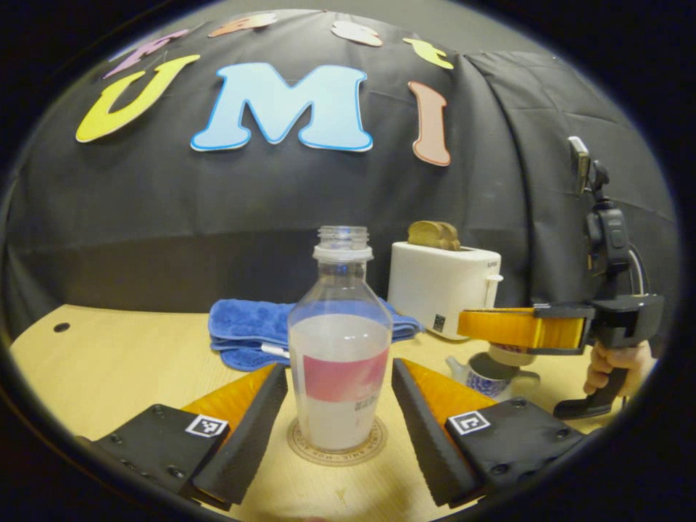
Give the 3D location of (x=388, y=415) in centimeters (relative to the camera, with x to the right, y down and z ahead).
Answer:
(5.0, 19.7, 20.6)

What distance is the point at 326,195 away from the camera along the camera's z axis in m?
0.448

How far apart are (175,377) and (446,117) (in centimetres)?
95.3

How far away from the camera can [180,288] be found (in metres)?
0.385

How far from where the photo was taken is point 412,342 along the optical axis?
1.267 feet

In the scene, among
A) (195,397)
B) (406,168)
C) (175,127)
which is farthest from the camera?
(406,168)

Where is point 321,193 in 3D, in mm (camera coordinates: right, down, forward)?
(-51, -152, 442)

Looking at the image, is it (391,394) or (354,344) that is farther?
(391,394)

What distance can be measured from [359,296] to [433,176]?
55.5 cm

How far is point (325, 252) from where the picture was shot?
0.116m

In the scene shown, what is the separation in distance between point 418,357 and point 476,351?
0.119 m

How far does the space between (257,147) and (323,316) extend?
16.41 inches

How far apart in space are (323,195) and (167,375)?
0.454 m

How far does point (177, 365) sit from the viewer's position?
242 mm

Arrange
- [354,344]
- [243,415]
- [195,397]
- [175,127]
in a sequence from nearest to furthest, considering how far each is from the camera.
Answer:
[243,415]
[354,344]
[195,397]
[175,127]

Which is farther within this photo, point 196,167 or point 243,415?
point 196,167

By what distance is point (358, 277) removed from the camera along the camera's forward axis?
12.1 centimetres

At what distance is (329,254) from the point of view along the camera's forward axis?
0.376 ft

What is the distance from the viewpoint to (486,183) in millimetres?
608

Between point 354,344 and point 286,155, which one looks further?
point 286,155

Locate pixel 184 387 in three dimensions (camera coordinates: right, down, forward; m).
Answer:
(-0.208, 0.186, 0.200)

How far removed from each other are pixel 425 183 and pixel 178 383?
26.65 inches

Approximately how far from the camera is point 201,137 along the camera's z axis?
12.71 inches
